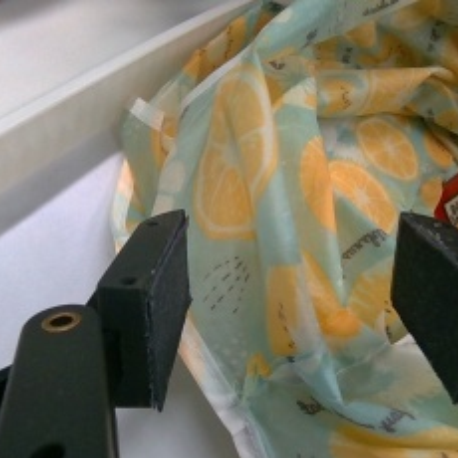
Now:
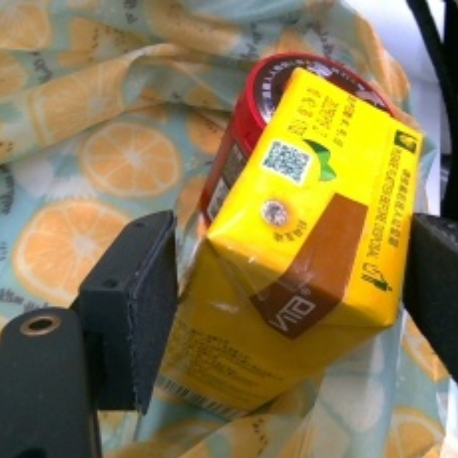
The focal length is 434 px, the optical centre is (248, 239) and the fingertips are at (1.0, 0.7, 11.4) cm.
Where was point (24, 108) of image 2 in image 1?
[366, 82]
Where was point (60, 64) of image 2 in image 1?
[358, 63]
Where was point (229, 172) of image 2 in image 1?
out of view
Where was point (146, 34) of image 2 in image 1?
[429, 62]
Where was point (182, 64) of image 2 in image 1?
[448, 89]
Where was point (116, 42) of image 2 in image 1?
[397, 60]
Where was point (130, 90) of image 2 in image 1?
[409, 96]
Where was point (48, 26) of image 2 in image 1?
[374, 35]
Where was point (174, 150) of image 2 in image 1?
[414, 153]
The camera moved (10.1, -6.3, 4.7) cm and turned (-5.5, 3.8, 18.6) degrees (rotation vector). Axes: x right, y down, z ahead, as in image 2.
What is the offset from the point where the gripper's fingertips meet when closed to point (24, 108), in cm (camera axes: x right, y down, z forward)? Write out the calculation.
Match in image 1: (366, 82)
Lens distortion: small
With the camera's turn undone = (366, 82) rotated by (5.5, -3.8, -18.6) degrees = (276, 10)
Parallax in x = 276 - 24 = 252 px
Pixels from centre = 276 - 248 = 28 px
Depth = (focal length · move right - pixels from centre · move ahead) / parallax = (434 · 10.1 - 28 · 4.7) / 252 = (4383.4 - 131.6) / 252 = 4251.8 / 252 = 16.9 cm
Right of the camera = (x - centre x) · depth / focal length = (24 - 248) · 16.9 / 434 = -8.7 cm
Down from the camera = (y - centre y) · depth / focal length = (108 - 239) · 16.9 / 434 = -5.1 cm
From the fingertips = (right, down, depth) - fingertips = (-8.7, -5.1, 16.9) - (1.0, 0.7, 11.4) = (-9.7, -5.8, 5.5) cm
Between the fingers? no
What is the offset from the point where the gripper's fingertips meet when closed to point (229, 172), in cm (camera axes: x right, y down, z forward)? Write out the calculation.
Match in image 1: out of view, so can't triangulate
Estimated depth ≈ 17.6 cm
Right of the camera = (x - centre x) · depth / focal length = (229 - 248) · 17.6 / 434 = -0.8 cm
Down from the camera = (y - centre y) · depth / focal length = (172 - 239) · 17.6 / 434 = -2.7 cm
From the fingertips = (right, down, depth) - fingertips = (-0.8, -2.7, 17.6) - (1.0, 0.7, 11.4) = (-1.8, -3.4, 6.2) cm
Between the fingers? no
